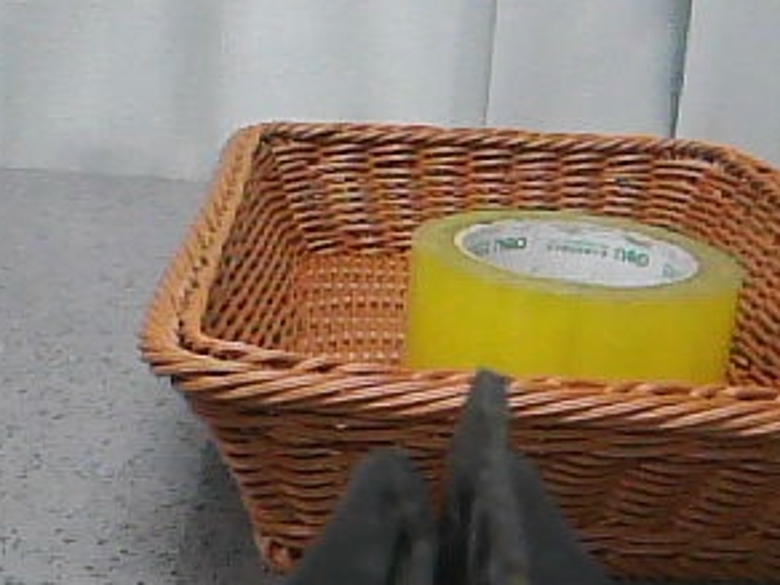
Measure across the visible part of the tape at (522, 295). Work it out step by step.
True size ≈ 10.3 cm
Opposite edges: (410, 287), (736, 302)
Size in pixels = √((736 - 410)² + (302 - 287)²) = 326 px
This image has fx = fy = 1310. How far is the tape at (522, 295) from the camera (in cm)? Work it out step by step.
Depth = focal length · true size / size in pixels = 1310 · 10.3 / 326 = 41.4 cm
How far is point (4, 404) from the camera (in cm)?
43.9
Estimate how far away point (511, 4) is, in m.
0.761
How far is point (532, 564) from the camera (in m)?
0.094
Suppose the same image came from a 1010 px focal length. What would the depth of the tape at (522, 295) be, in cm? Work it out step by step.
Depth = focal length · true size / size in pixels = 1010 · 10.3 / 326 = 31.9 cm
